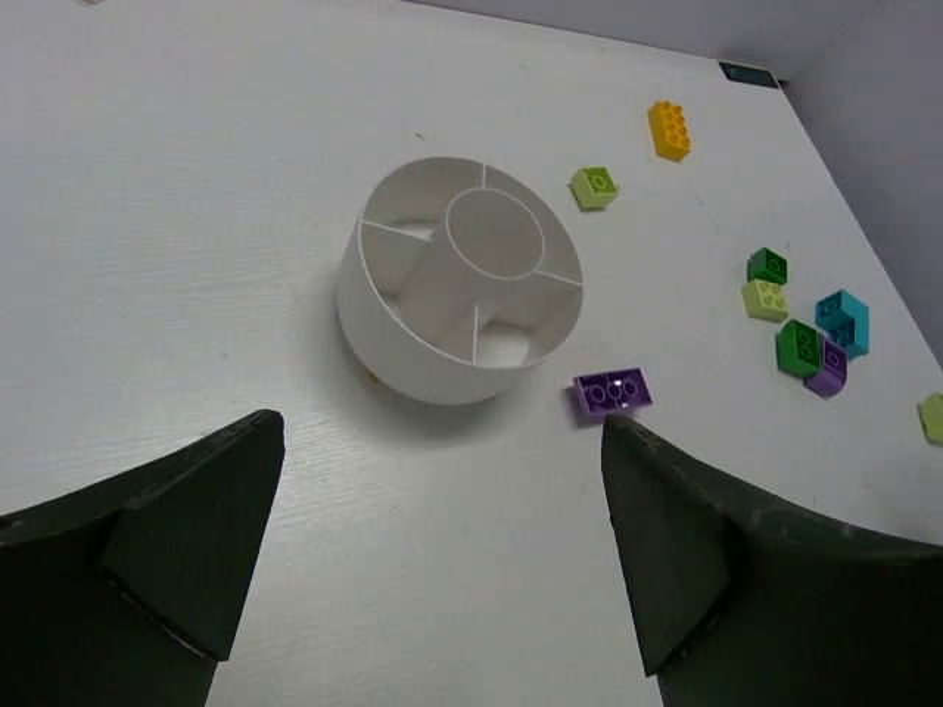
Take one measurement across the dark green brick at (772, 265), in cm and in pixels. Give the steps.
Physical size ≈ 4.1 cm
Edges: (747, 263), (787, 267)
Size in pixels = √((787 − 747)² + (267 − 263)²) = 40 px
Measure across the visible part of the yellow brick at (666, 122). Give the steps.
Physical size ≈ 7.2 cm
Edges: (661, 100), (677, 161)
Size in pixels = √((677 − 661)² + (161 − 100)²) = 63 px
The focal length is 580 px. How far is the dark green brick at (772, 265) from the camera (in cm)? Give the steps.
Depth = focal length × physical size ÷ size in pixels = 580 × 4.1 ÷ 40 = 59.5 cm
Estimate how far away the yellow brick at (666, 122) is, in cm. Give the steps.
Depth = focal length × physical size ÷ size in pixels = 580 × 7.2 ÷ 63 = 66.3 cm
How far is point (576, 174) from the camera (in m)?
0.539
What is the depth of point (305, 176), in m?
0.439
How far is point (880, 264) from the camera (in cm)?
71.7
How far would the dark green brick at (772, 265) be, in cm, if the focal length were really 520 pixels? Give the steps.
Depth = focal length × physical size ÷ size in pixels = 520 × 4.1 ÷ 40 = 53.3 cm
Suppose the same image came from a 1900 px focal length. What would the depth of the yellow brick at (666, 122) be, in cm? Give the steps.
Depth = focal length × physical size ÷ size in pixels = 1900 × 7.2 ÷ 63 = 217.1 cm
